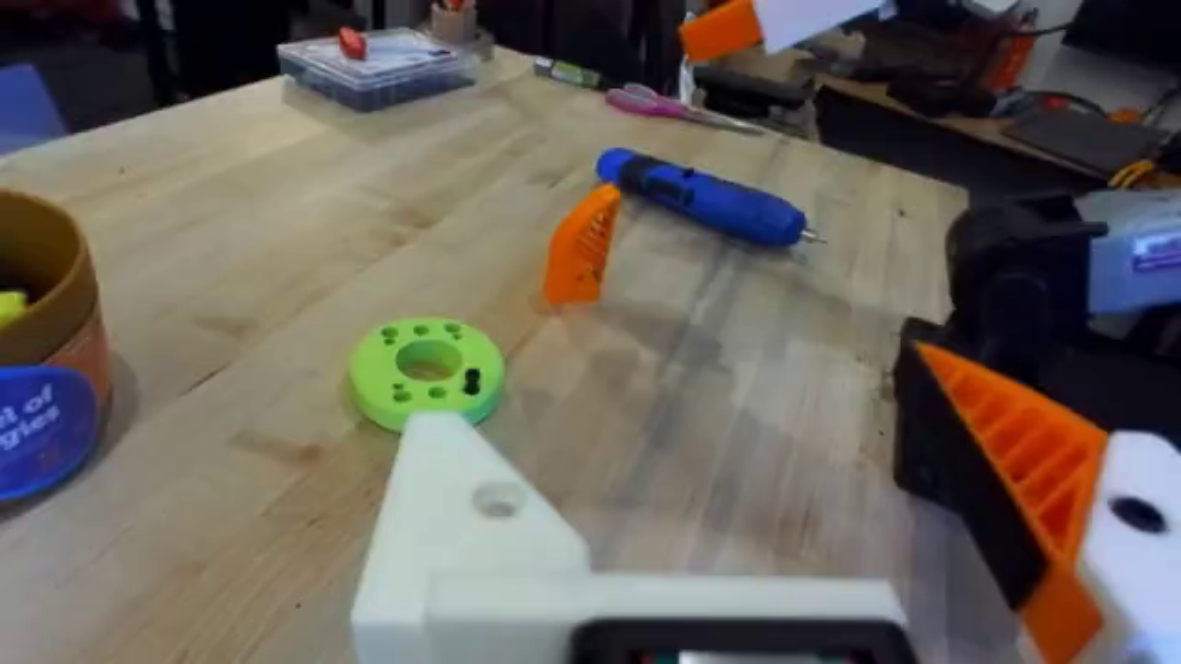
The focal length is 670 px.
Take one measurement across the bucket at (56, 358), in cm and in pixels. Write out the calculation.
True size ≈ 12.8 cm
Edge pixels: (56, 207), (56, 484)
Size in pixels = 484 - 207 = 277 px
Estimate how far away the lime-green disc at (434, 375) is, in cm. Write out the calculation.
True size ≈ 8.5 cm
Edge pixels: (349, 375), (502, 375)
Size in pixels = 502 - 349 = 153 px
Depth = focal length * true size / size in pixels = 670 * 8.5 / 153 = 37.2 cm
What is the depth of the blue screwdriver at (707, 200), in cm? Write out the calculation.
True size ≈ 22.6 cm
Edge pixels: (599, 164), (821, 238)
Size in pixels = sqrt((821 - 599)^2 + (238 - 164)^2) = 234 px
Depth = focal length * true size / size in pixels = 670 * 22.6 / 234 = 64.7 cm
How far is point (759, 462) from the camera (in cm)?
40.1
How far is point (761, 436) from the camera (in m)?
0.42
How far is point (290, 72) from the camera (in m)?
0.74
